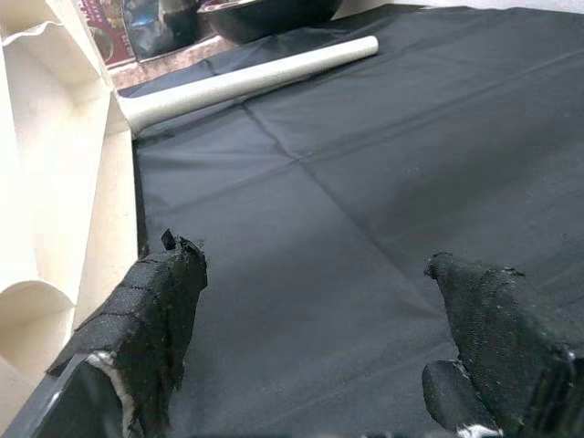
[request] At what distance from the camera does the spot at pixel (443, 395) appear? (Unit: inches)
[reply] 3.4 in
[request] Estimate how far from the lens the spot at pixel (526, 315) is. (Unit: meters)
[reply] 0.067 m
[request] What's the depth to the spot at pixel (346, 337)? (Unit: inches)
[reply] 7.9 in
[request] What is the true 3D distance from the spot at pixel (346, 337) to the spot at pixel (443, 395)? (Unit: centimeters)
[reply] 11.6 cm
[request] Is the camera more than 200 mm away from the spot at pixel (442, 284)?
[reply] No
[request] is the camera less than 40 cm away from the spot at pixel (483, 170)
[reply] Yes
